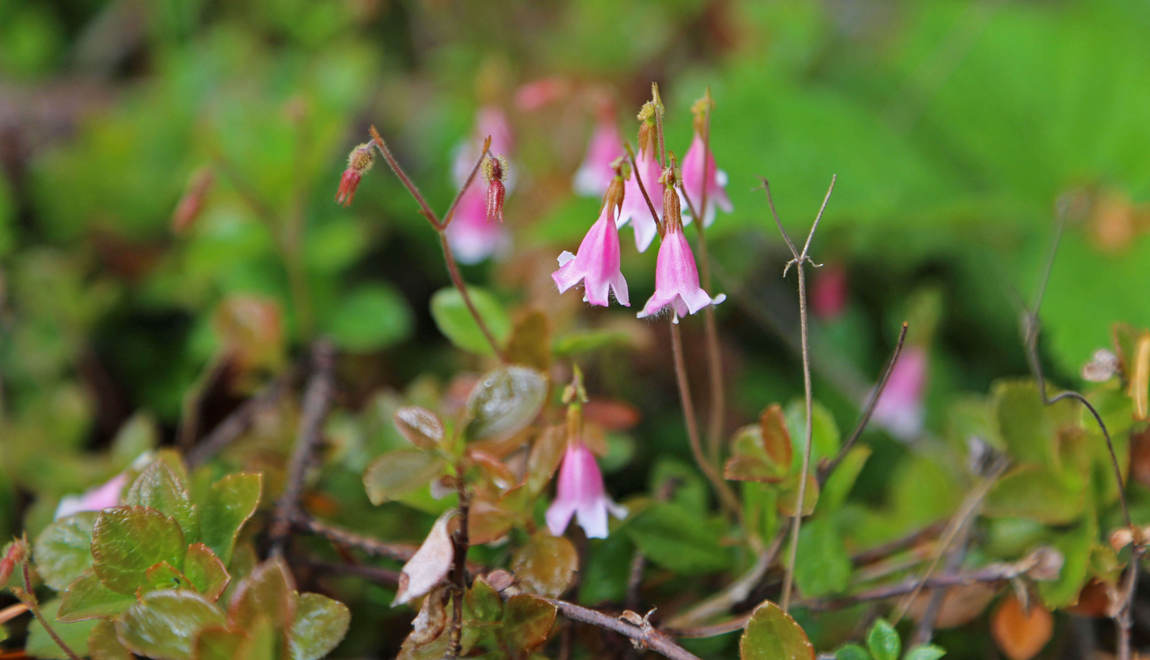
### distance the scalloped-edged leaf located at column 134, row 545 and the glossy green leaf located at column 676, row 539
Straight line: 0.06 meters.

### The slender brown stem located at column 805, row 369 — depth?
Approximately 0.10 meters.

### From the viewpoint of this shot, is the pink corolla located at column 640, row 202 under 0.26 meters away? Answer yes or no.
yes

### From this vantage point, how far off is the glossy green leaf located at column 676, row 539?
Roughly 0.12 meters from the viewpoint.

